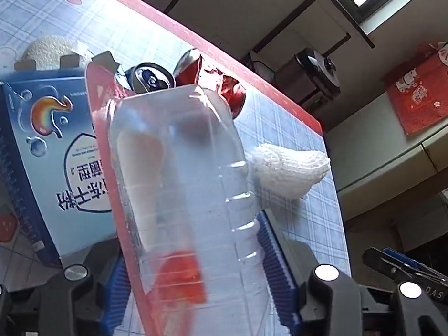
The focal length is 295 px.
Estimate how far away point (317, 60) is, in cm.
119.0
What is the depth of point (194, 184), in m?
0.10
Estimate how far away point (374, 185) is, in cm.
151.7
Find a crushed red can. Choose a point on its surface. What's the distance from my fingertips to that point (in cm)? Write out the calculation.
Where the fingertips would meet: at (200, 222), depth ≈ 13.1 cm
Crushed red can: at (214, 77), depth ≈ 38.7 cm
Ahead = object depth - fingertip depth = 38.7 - 13.1 = 25.6 cm
Right of the fingertips ≈ 1.8 cm
Down from the fingertips ≈ -12.6 cm
Total distance = √(ahead² + right² + down²) = √(25.6² + 1.8² + (-12.6)²) = 28.6 cm
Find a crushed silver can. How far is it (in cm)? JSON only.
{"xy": [152, 76], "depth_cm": 31.7}
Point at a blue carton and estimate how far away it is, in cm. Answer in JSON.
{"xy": [48, 144], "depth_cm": 18.8}
